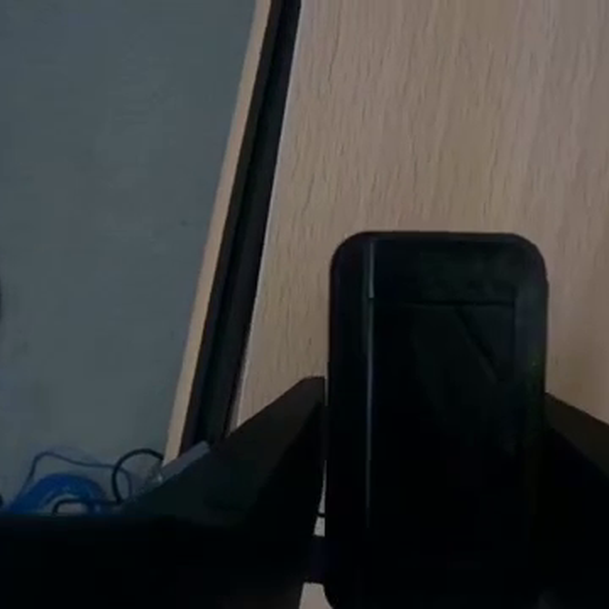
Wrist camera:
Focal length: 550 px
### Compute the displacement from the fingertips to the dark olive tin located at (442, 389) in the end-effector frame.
0 inches right, 1 inch up, 1 inch back

